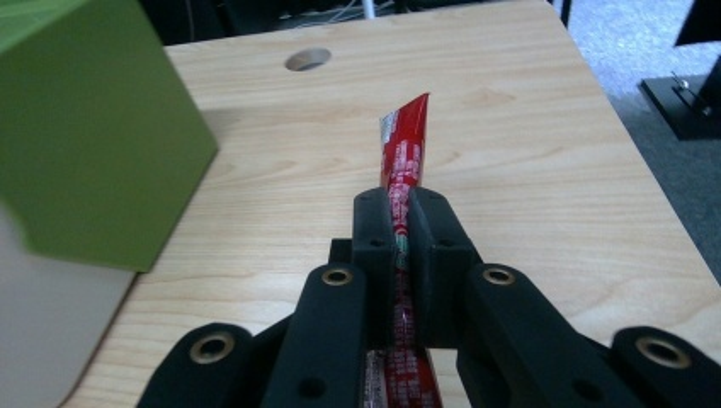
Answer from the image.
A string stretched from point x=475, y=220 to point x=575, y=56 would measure 19.6 centimeters.
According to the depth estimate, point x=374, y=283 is 7.9 centimeters from the camera.
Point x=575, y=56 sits 30.4 centimeters from the camera.
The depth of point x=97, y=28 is 19.4 centimeters.
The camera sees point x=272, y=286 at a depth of 20.4 centimeters.
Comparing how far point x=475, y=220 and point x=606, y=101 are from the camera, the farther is point x=606, y=101.
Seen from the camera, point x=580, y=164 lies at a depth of 22.4 centimeters.
